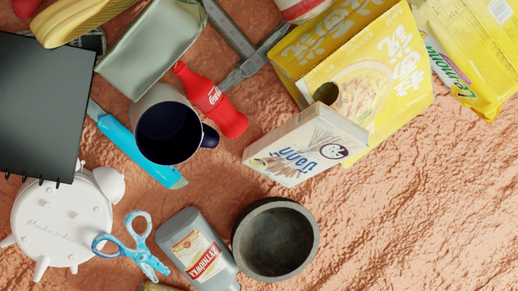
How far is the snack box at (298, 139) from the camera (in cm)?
71.5
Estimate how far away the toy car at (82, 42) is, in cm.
67.1
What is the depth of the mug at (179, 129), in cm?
69.1
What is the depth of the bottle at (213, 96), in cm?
70.2
